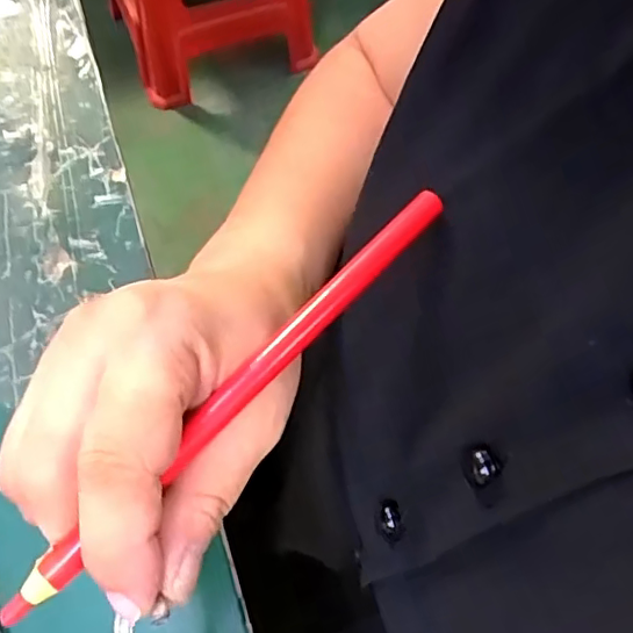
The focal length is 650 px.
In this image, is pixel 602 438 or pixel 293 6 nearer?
pixel 602 438

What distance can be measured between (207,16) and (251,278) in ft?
3.85

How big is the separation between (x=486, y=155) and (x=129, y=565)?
0.500ft

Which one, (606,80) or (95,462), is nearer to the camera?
(95,462)

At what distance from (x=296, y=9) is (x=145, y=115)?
1.611 feet

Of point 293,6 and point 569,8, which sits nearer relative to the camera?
point 569,8

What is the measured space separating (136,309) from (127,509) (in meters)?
0.05

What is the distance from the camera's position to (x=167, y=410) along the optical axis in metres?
0.16

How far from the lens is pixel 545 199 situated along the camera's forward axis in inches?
7.26

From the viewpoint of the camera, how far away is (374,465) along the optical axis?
0.22 metres

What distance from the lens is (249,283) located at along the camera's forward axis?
0.668 feet

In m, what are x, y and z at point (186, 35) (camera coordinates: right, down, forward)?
(-0.256, -0.553, 1.267)

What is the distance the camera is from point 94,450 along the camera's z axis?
154 millimetres

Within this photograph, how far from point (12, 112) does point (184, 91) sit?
999 mm

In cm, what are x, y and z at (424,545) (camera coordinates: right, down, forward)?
(3.2, 6.8, 19.3)

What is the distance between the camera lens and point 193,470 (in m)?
0.17

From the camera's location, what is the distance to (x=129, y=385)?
6.17 inches

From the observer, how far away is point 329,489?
0.904 feet

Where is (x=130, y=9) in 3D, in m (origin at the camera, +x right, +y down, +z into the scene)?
(-0.360, -0.593, 1.243)

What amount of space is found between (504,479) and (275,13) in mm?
1249

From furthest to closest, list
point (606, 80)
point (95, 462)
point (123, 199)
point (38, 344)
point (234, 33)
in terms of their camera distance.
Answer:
point (234, 33) > point (123, 199) > point (38, 344) > point (606, 80) > point (95, 462)

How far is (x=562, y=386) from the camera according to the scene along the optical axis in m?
0.17

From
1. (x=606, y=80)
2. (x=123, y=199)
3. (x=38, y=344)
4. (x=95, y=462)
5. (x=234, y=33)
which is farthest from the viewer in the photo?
(x=234, y=33)
